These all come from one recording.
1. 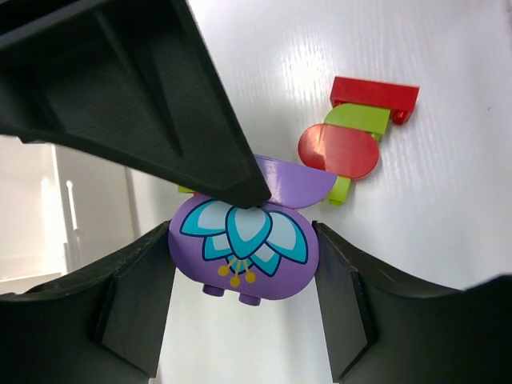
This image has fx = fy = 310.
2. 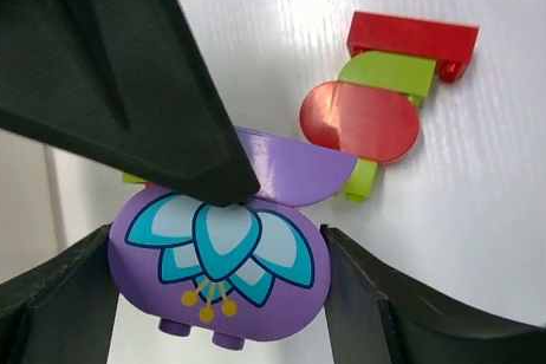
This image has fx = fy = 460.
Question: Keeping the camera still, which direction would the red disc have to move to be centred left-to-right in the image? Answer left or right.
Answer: left

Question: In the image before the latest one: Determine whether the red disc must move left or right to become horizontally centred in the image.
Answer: left

